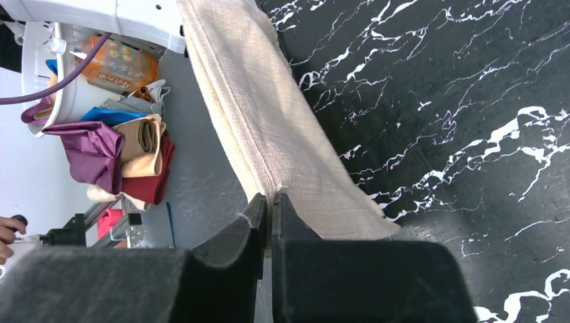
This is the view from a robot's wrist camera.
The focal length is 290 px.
lens-to-spot at pixel x=127, y=58 distance: 0.664 m
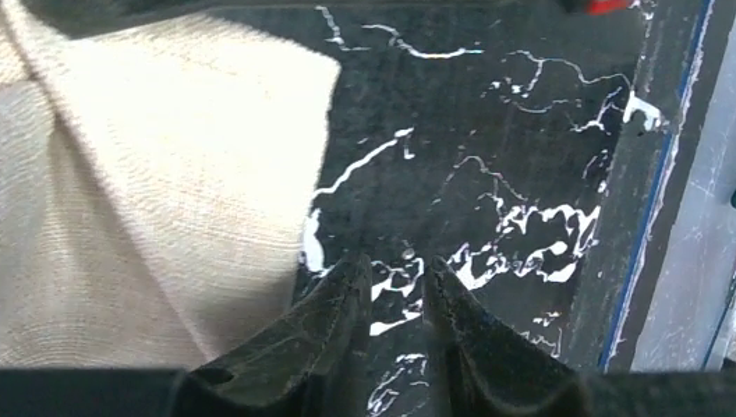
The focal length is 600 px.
lens-to-spot at pixel x=7, y=156 distance: 0.100 m
